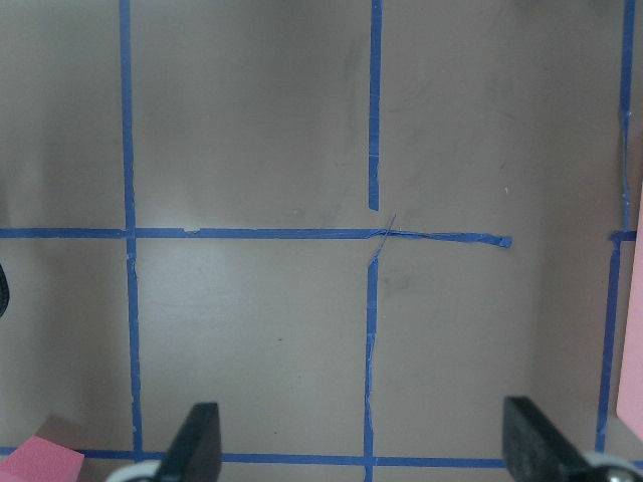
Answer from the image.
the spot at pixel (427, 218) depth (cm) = 45.5
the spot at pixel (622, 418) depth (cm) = 45.8
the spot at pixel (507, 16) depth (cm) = 43.0
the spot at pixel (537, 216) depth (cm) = 45.0
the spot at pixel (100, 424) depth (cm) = 49.3
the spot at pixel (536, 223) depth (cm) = 45.1
